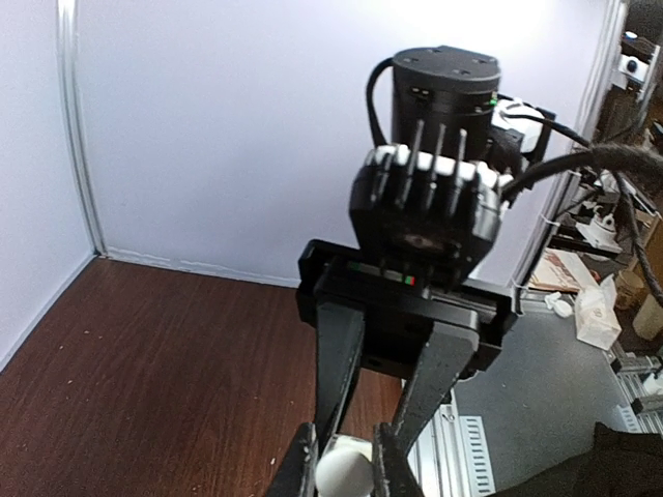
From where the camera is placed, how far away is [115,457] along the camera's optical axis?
356 millimetres

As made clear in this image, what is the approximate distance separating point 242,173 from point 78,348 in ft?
1.48

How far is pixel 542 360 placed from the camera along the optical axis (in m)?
0.60

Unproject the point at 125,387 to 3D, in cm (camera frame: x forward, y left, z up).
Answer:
(44.9, 33.6, -20.1)

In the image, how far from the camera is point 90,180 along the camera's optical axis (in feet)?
2.12

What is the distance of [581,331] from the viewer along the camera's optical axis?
2.126 feet

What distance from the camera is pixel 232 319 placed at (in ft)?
2.00

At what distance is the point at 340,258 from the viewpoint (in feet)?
0.51

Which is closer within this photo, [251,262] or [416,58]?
[416,58]

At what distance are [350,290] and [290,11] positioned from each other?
1.740 ft

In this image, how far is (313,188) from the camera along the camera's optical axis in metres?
0.64

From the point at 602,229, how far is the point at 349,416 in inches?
45.69

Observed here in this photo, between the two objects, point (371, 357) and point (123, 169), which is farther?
point (123, 169)

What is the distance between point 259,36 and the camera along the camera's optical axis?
48.9 cm

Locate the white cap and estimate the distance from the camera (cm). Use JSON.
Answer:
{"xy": [344, 473], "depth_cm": 6.7}

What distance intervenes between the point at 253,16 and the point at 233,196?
342mm

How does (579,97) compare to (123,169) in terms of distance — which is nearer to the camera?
(579,97)

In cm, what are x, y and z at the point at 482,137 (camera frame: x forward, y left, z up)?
(16.1, -7.2, 6.2)
